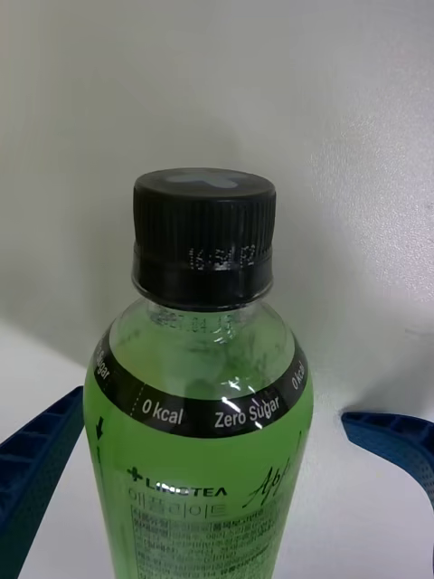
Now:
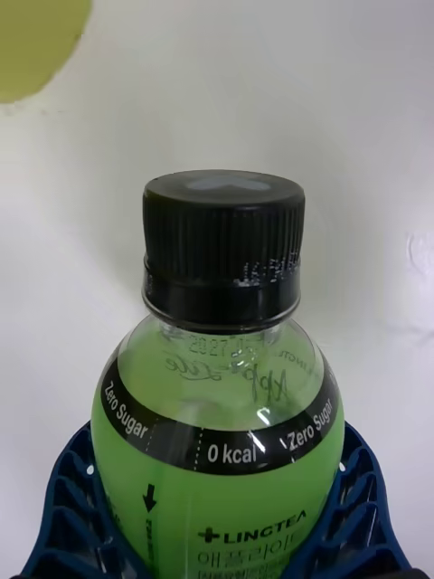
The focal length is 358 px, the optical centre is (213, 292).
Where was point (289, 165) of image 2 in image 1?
[234, 138]
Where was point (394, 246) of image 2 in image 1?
[409, 220]
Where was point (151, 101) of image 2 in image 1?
[24, 95]
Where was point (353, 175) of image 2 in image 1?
[329, 131]
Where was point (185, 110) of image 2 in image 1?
[73, 96]
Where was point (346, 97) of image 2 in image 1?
[293, 14]
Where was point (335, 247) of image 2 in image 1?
[326, 239]
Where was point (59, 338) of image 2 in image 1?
[17, 415]
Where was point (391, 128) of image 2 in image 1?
[372, 45]
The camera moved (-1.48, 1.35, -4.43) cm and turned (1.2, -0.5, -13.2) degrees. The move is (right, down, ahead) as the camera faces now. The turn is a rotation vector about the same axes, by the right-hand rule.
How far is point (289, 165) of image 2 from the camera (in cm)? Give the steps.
Same point in image 1: (234, 138)
Lens distortion: small
Without the rotation = (234, 138) rotated by (-1.2, 0.5, 13.2) degrees = (270, 156)
Shift in x = 270 - 289 = -19 px
Pixels from centre = 270 - 213 = 57 px
Depth = (focal length * move right - pixels from centre * move ahead) / shift = (358 * (-1.48) - 57 * (-4.43)) / (-19) = (-529.84 - (-252.51)) / (-19) = -277.33 / (-19) = 14.6 cm
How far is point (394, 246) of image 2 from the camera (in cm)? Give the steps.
Same point in image 1: (409, 220)
Lens distortion: small
Without the rotation = (409, 220) rotated by (-1.2, 0.5, 13.2) degrees = (423, 274)
Shift in x = 423 - 394 = 29 px
Pixels from centre = 423 - 213 = 210 px
Depth = (focal length * move right - pixels from centre * move ahead) / shift = (358 * (-1.48) - 210 * (-4.43)) / 29 = (-529.84 - (-930.3)) / 29 = 400.46 / 29 = 13.8 cm
